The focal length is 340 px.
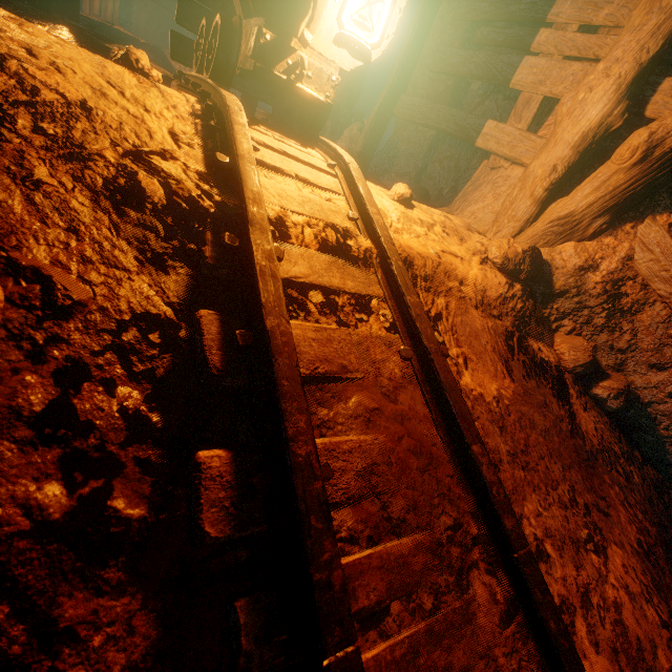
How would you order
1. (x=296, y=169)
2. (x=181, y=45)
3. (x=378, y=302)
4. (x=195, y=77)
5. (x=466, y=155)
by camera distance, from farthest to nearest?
(x=466, y=155)
(x=181, y=45)
(x=195, y=77)
(x=296, y=169)
(x=378, y=302)

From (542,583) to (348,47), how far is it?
254 cm

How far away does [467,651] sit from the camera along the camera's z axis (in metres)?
0.89

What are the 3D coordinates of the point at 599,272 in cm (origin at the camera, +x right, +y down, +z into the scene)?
(189, -46, 242)

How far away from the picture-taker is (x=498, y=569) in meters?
1.07

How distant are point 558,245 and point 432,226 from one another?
992 millimetres

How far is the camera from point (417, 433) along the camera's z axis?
1.21 meters

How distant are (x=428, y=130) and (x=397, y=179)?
0.77m

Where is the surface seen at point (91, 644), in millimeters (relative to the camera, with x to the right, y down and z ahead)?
(-438, 553, 603)

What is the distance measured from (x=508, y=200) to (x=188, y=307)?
9.24 ft

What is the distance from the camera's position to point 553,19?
2.87 metres

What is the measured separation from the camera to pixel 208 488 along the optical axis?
0.77m

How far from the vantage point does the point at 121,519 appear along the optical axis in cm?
73

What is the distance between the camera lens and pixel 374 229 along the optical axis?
5.73 feet

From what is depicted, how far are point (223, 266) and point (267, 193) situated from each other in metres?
0.56

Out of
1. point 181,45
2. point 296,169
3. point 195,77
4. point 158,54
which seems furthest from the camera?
point 158,54

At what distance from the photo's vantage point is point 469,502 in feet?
3.82

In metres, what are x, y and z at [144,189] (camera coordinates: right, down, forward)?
(-0.64, -0.49, 1.11)

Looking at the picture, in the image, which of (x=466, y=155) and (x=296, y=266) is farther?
(x=466, y=155)

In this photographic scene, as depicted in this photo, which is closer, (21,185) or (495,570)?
(21,185)

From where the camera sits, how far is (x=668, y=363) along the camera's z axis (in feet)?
7.89

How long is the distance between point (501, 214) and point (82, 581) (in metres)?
3.30

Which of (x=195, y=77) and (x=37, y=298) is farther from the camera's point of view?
(x=195, y=77)
